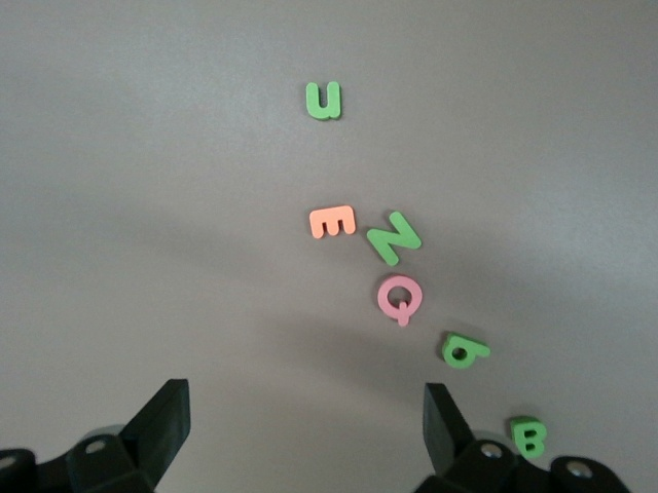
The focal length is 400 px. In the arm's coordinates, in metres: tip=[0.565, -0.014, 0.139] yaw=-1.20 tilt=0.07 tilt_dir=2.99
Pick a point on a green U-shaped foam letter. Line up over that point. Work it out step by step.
Green U-shaped foam letter: at (332, 108)
Spot straight below the gripper: (325, 303)
Error right in the picture ≈ 0.009 m
Error up in the picture ≈ 0.141 m
Picture right, in the arm's axes = (cos(yaw), sin(yaw)) = (cos(-1.20), sin(-1.20)) = (0.362, -0.932)
Picture up, in the arm's axes = (-sin(yaw), cos(yaw)) = (0.932, 0.362)
Move = error right × picture right + error up × picture up = 0.009 × (0.362, -0.932) + 0.141 × (0.932, 0.362) = (0.135, 0.043) m
Goal = tip + move = (0.565, -0.014) + (0.135, 0.043) = (0.700, 0.029) m
Length of the move = √(0.135² + 0.043²) = 0.142 m
Already lined up (within 0.02 m)? 0.142 ≥ 0.02, so no
